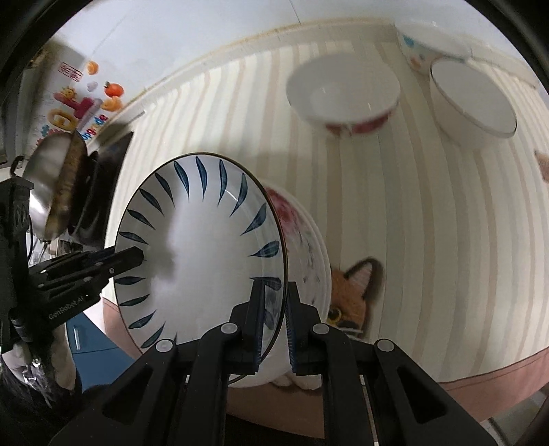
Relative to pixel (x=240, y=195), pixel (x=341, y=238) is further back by 1.8 in.
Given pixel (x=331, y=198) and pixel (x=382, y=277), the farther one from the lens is pixel (x=331, y=198).
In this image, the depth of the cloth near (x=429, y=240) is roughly 6.5 in.
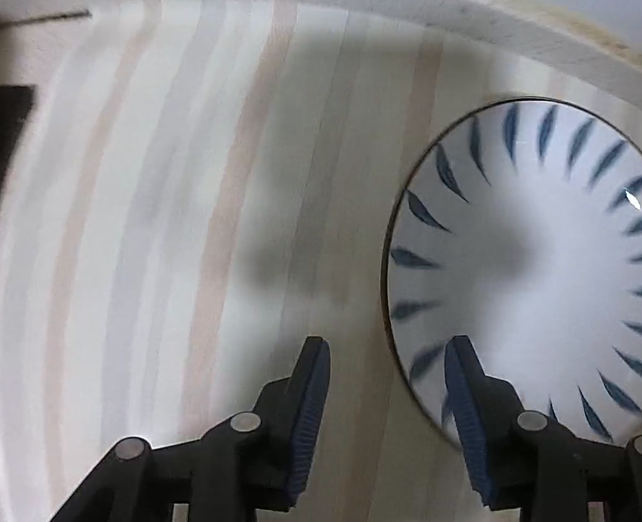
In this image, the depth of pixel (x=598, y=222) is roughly 6.9 in.
